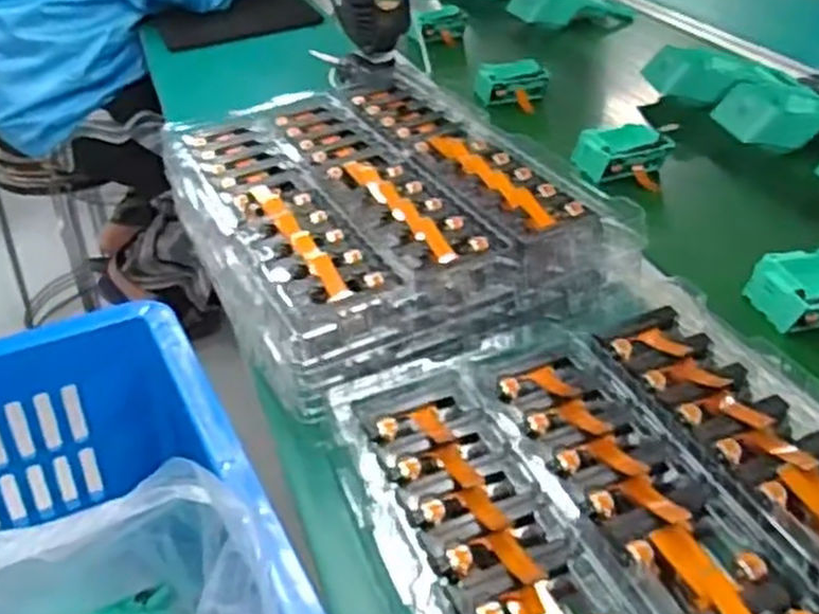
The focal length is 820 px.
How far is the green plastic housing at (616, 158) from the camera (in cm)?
84.1
